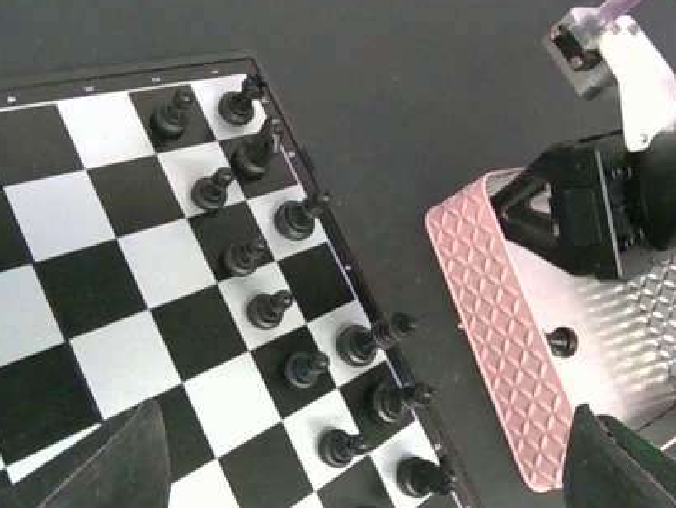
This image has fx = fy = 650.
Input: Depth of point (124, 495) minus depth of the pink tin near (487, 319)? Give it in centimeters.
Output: about -26.6 centimetres
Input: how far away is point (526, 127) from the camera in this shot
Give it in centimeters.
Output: about 47.2 centimetres
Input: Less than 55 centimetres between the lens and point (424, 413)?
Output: yes
